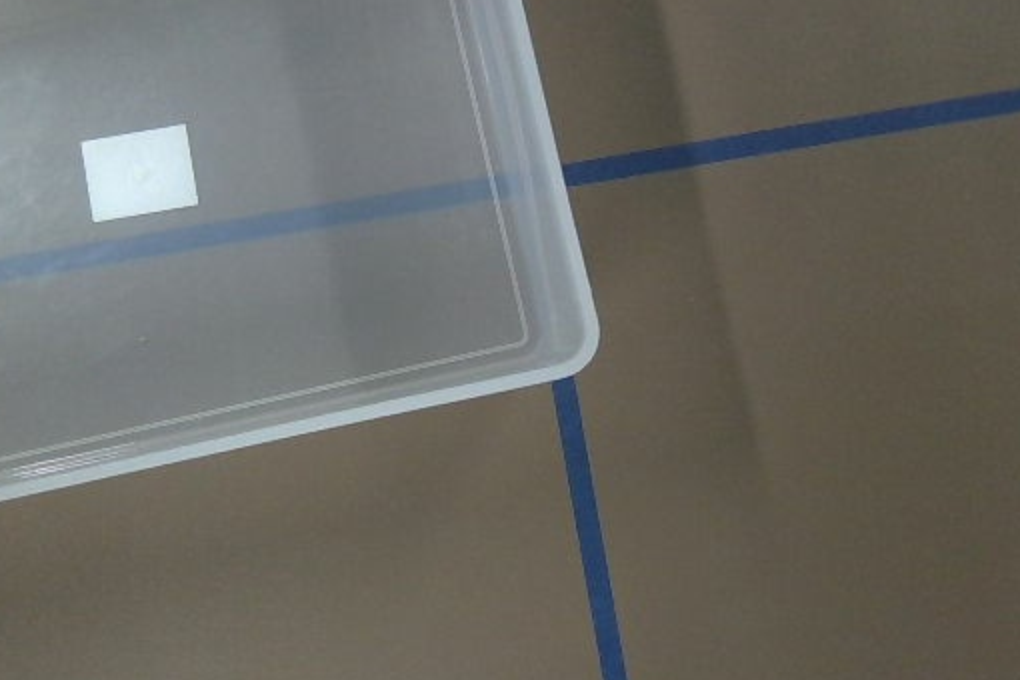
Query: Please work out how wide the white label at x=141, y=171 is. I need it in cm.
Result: 4
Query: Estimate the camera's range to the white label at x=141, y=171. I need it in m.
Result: 0.39
